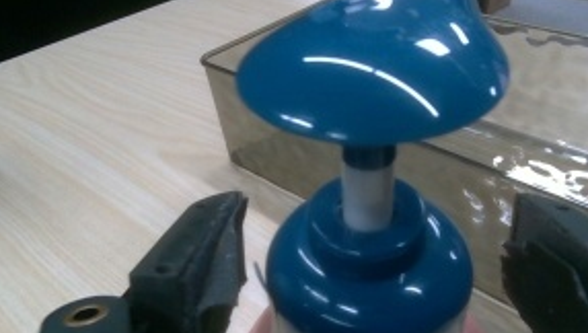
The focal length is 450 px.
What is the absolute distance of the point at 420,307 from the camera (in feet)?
0.224

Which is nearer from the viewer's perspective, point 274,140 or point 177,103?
point 274,140

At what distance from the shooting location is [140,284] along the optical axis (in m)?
0.066

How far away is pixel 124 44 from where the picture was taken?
0.516m

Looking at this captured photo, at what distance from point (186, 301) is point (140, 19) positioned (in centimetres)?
57.2

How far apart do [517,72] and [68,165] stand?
32.5cm

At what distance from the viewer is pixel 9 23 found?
3.250ft

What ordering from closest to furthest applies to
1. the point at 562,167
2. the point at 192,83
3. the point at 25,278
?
the point at 25,278
the point at 562,167
the point at 192,83

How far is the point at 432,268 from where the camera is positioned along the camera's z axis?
71mm

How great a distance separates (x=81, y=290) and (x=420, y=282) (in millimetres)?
226

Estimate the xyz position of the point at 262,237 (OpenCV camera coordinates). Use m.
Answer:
(-0.018, 0.042, 0.262)

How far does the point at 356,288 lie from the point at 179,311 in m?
0.027

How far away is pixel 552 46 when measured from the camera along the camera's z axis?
27.3 cm

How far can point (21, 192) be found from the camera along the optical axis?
0.322 metres

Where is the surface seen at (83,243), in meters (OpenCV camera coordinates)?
(-0.124, 0.046, 0.275)

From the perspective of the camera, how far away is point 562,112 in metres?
0.286

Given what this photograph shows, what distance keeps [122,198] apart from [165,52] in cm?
22.9

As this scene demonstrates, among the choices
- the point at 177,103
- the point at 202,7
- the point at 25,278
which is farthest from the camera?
the point at 202,7

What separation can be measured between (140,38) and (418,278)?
1.706ft

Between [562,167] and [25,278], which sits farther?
[562,167]

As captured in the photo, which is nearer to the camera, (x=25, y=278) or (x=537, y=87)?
(x=25, y=278)

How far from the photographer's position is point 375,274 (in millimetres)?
69

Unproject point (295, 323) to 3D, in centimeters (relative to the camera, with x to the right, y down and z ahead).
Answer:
(0.0, 2.6, 7.4)
